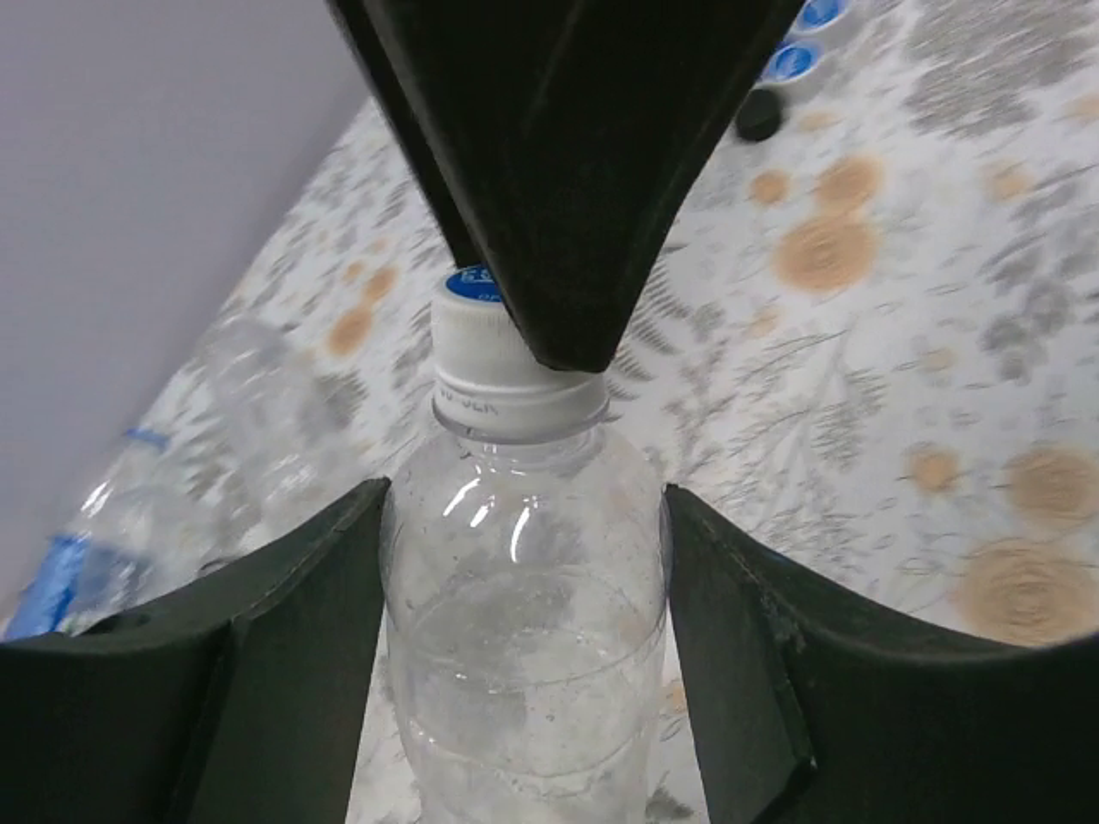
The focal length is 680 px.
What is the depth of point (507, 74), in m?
0.08
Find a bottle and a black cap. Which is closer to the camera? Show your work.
Bottle: pixel (528, 565), depth: about 11.6 cm
Black cap: pixel (758, 121), depth: about 36.4 cm
Depths: 11.6 < 36.4
Closer: bottle
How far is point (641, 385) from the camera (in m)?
0.34
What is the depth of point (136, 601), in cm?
38.5
